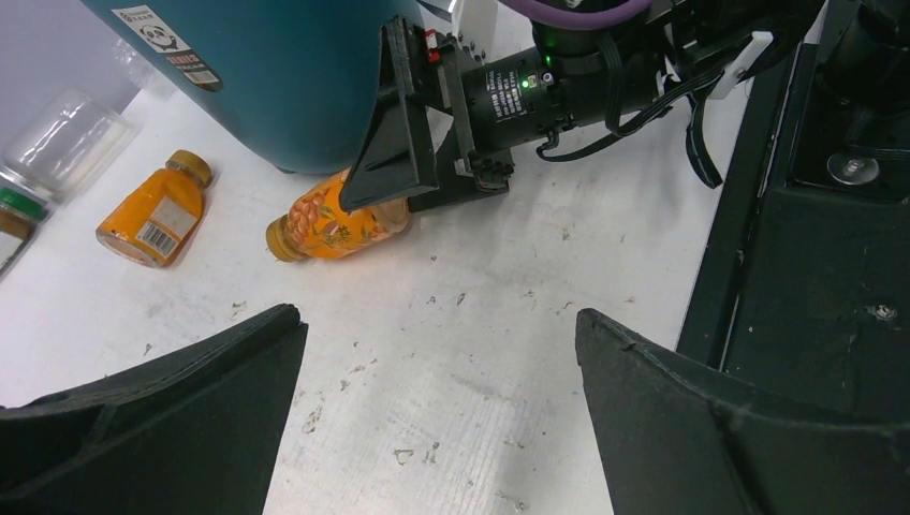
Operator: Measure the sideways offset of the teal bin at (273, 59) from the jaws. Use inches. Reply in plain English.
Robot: Approximately 4.6 inches left.
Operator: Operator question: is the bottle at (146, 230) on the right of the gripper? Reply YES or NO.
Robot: NO
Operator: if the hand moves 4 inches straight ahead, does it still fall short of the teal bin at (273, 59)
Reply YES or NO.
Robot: YES
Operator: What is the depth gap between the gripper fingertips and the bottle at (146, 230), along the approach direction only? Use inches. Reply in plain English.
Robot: Approx. 8.2 inches.
